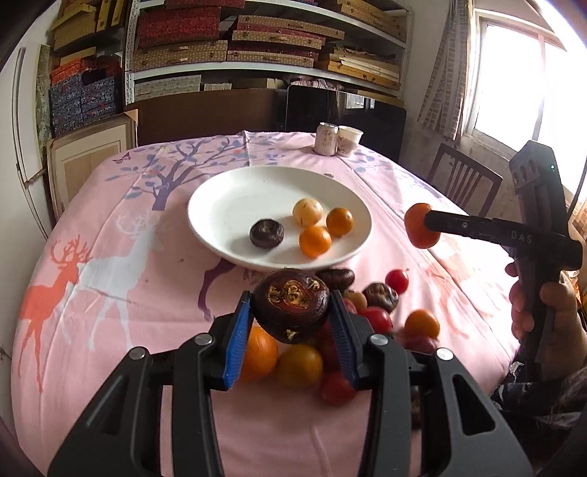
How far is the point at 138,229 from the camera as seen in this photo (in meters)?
0.279

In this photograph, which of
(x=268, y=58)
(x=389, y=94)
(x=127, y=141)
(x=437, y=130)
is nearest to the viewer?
(x=127, y=141)

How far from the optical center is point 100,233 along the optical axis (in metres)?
0.253

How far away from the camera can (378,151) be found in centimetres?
149.3

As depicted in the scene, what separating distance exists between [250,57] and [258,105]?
12.54 inches

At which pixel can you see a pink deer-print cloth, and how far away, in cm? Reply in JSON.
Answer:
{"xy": [109, 330], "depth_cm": 15.7}

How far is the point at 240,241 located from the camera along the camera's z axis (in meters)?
0.279

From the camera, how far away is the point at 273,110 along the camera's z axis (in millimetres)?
1186

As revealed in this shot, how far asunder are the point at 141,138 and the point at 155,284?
1.181 m

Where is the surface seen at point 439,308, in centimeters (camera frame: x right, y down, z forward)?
(18.5, 8.2, 22.7)

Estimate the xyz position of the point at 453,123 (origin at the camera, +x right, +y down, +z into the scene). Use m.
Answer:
(1.066, -0.771, 1.033)

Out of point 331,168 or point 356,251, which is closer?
point 356,251

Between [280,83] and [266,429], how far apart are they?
1594 mm

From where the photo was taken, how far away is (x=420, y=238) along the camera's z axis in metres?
0.185

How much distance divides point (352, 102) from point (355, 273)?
4.532 feet

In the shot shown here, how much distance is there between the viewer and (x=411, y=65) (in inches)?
48.07

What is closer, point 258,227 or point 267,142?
point 258,227

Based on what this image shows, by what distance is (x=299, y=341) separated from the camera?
0.348 ft
